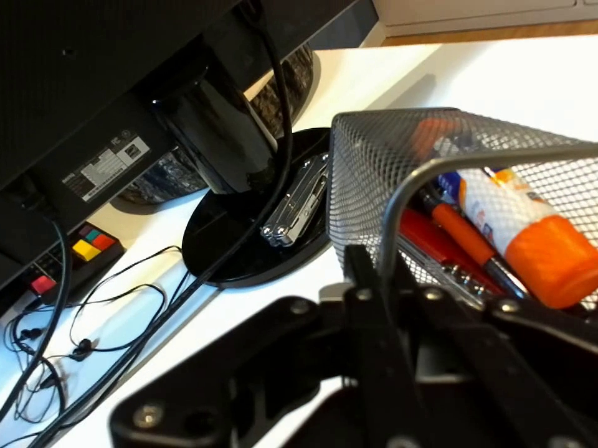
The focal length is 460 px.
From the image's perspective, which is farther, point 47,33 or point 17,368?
point 17,368

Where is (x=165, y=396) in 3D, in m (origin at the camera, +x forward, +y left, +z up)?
(0.089, 0.026, -0.034)

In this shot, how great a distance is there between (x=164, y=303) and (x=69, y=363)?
0.109m

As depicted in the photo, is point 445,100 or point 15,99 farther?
point 445,100

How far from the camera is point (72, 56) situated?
11.85 inches

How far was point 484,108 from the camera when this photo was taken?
0.411 m

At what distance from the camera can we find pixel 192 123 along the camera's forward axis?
1.162ft

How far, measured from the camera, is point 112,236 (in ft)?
1.721

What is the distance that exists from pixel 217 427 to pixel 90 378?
375 mm

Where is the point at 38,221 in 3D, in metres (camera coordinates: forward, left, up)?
(0.361, 0.208, 0.002)

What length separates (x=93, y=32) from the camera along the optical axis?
30.0 cm

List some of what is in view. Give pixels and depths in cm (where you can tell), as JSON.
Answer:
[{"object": "silver multitool", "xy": [298, 199], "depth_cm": 38.2}, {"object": "pen holder", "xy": [360, 181]}, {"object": "orange pen", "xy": [463, 233]}, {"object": "orange cap", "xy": [559, 261]}]

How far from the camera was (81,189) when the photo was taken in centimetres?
37.3

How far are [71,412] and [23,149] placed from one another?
0.214 m

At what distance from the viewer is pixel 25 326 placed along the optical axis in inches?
19.31

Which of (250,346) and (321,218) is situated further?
(321,218)

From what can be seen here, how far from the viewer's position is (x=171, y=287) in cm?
43.9

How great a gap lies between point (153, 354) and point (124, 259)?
0.160m
